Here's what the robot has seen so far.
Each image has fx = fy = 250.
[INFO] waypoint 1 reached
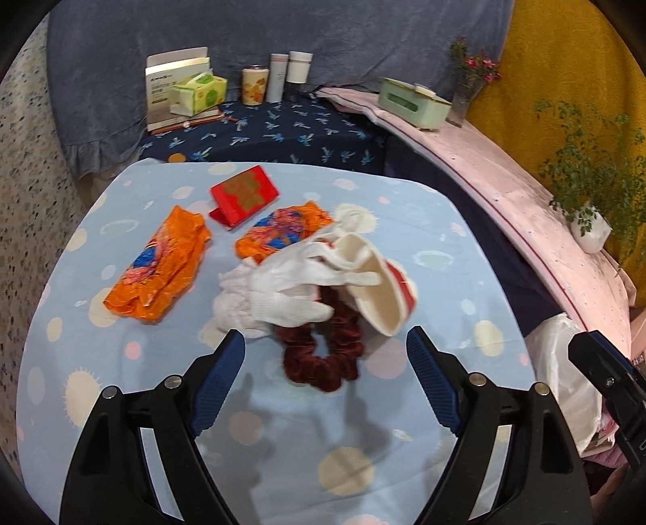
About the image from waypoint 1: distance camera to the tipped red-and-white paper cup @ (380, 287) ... 18 cm.
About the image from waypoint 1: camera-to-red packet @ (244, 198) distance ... 28 cm.
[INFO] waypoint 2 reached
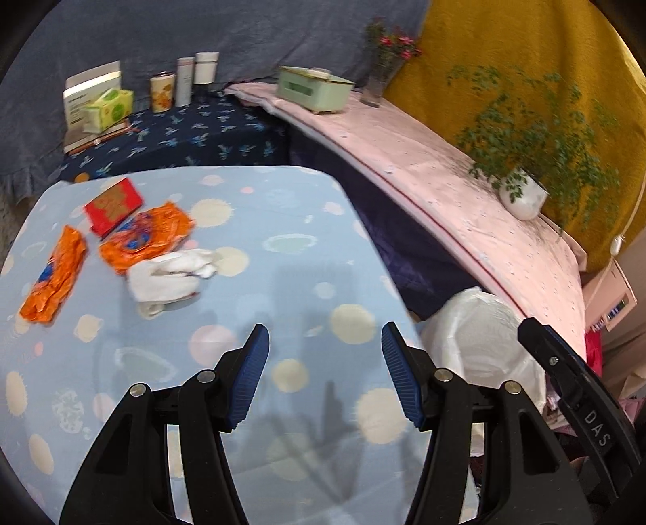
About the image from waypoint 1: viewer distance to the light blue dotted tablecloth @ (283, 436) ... 16 cm.
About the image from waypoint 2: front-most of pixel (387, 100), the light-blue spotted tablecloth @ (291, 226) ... The light-blue spotted tablecloth @ (291, 226).
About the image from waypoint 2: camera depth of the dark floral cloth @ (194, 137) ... 51 cm.
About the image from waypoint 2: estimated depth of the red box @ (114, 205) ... 24 cm.
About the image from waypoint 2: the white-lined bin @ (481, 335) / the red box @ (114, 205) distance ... 64 cm.
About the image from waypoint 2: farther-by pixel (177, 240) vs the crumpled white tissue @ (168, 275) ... 4 cm.
